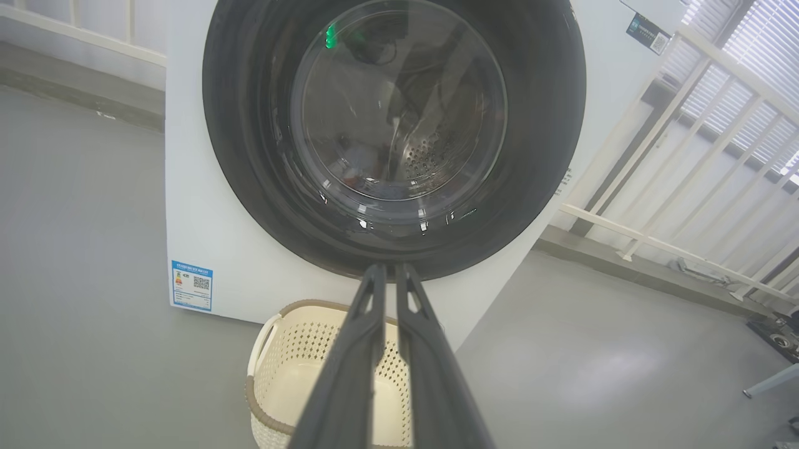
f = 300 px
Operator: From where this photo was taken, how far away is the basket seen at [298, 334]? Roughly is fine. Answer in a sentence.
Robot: The basket seen at [298, 334] lies at roughly 52 cm from the camera.
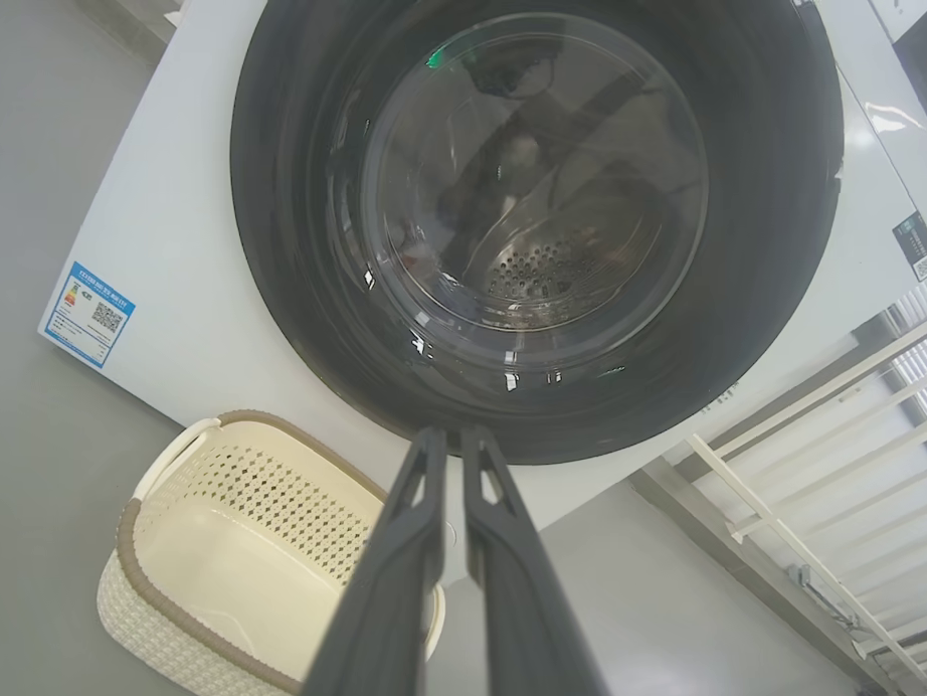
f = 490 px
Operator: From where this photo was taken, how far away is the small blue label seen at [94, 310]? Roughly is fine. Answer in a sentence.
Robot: The small blue label seen at [94, 310] lies at roughly 48 cm from the camera.
